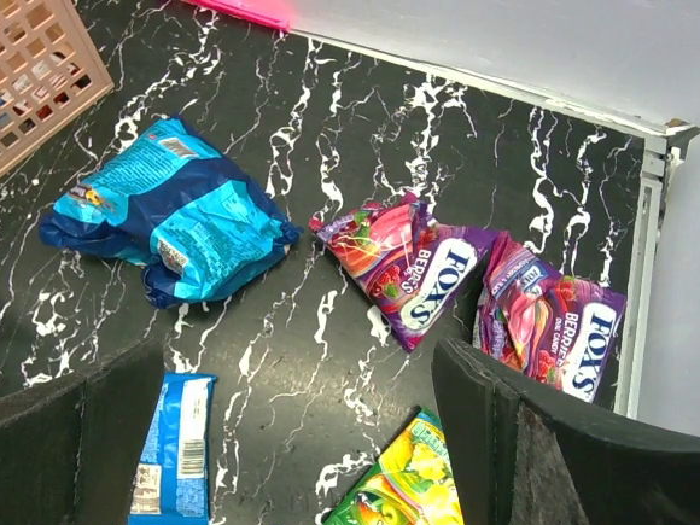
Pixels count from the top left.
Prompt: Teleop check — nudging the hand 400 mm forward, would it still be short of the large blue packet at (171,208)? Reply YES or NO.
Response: NO

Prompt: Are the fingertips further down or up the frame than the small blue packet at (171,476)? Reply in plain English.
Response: The fingertips are further up in the frame.

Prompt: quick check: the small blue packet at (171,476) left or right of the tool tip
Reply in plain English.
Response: It's left for the small blue packet at (171,476).

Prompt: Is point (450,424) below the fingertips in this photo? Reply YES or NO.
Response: YES.

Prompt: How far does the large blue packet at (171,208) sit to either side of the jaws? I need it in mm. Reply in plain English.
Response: Should be 110 mm to the left.

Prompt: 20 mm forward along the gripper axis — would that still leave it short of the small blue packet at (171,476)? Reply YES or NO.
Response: YES

